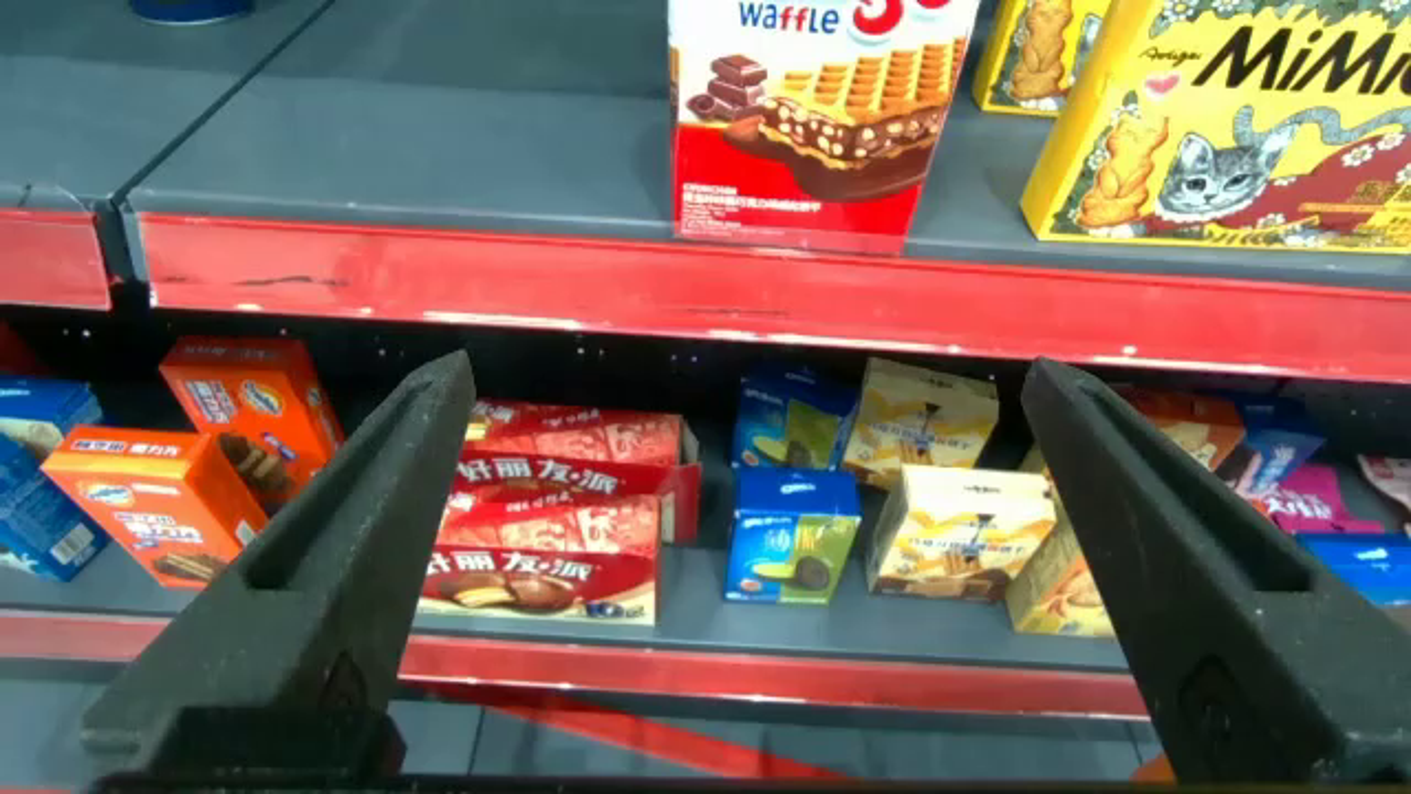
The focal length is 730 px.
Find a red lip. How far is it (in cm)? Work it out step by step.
Position in the image: (662, 270)
Edges: (773, 342), (778, 254)
Size in pixels = √((778 − 773)² + (342 − 254)²) = 88 px
True size ≈ 3.7 cm
Depth = focal length × true size ÷ size in pixels = 730 × 3.7 ÷ 88 = 30.7 cm
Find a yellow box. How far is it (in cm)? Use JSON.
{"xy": [1246, 122], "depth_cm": 27.7}
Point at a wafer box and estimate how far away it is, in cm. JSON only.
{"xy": [812, 111], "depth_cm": 25.8}
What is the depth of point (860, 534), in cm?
66.9
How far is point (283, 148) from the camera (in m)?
0.327
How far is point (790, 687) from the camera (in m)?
0.627
